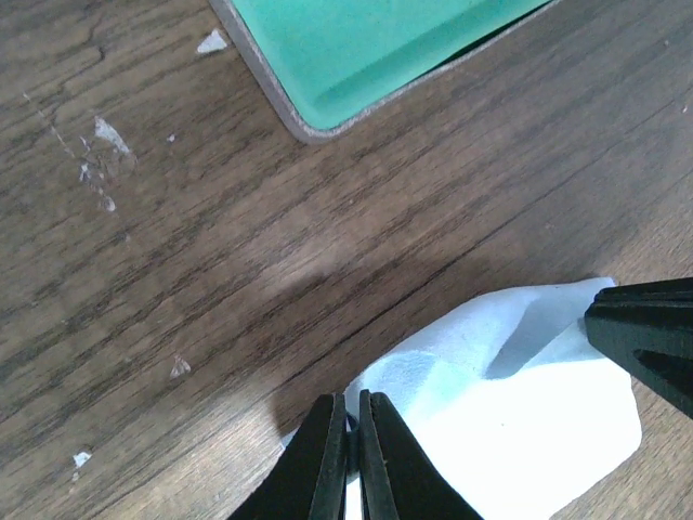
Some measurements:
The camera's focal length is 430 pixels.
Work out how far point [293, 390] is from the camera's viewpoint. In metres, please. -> That's 0.129 metres.
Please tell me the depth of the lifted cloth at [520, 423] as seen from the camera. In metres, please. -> Around 0.154 metres.
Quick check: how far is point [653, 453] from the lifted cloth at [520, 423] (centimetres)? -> I get 8.1 centimetres.
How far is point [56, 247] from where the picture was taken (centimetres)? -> Estimated at 10.6 centimetres.
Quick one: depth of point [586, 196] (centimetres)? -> It's about 16.1 centimetres away.
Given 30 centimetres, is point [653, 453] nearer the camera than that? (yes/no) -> yes
